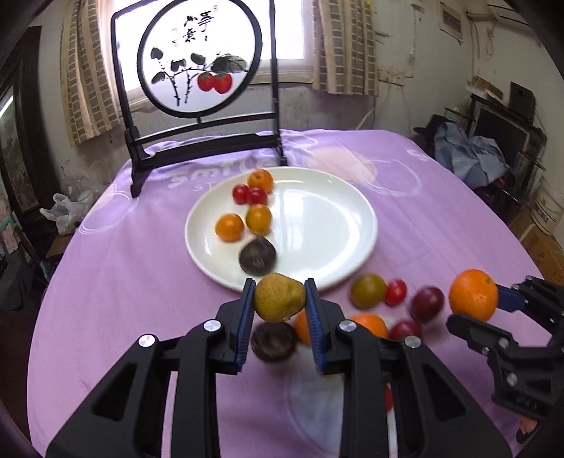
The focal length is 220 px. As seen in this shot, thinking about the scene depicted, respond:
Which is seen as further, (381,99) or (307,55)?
(381,99)

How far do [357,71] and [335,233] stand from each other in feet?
2.934

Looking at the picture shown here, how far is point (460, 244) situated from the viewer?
0.261 m

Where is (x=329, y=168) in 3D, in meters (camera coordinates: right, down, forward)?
(0.104, -0.130, 0.426)

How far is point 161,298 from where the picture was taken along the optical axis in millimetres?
223

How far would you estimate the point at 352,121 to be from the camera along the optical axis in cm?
105.1

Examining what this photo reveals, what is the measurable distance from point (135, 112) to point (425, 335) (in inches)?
51.39

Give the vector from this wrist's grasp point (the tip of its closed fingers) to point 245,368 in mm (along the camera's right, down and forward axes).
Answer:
(-31, 92, 41)

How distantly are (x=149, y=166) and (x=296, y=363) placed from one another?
509 mm

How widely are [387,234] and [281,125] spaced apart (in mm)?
941

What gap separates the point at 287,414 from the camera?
0.449ft

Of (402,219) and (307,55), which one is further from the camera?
(307,55)

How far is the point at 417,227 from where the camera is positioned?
298mm

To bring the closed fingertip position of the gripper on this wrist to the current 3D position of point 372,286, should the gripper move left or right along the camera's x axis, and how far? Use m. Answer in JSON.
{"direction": "right", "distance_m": 0.094}

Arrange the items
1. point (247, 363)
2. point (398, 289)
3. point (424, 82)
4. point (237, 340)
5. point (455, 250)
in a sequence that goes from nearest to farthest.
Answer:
1. point (237, 340)
2. point (247, 363)
3. point (398, 289)
4. point (455, 250)
5. point (424, 82)

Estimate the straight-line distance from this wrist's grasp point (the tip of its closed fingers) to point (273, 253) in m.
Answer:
0.110

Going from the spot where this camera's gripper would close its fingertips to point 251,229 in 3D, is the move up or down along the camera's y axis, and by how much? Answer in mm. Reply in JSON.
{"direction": "up", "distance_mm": 38}

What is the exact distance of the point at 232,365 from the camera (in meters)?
0.065

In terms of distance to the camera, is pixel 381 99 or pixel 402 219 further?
pixel 381 99

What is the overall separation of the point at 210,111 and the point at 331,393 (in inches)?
19.57

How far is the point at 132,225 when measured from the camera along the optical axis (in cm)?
31.8

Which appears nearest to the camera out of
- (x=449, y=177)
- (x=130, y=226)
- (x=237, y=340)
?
(x=237, y=340)

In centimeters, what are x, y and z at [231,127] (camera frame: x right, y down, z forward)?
(-24.2, -53.3, 99.6)

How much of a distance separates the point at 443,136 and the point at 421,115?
1.008 feet

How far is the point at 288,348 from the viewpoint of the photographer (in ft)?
0.566

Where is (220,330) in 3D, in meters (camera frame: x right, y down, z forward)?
(-0.022, 0.038, 0.075)

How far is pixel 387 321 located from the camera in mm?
197
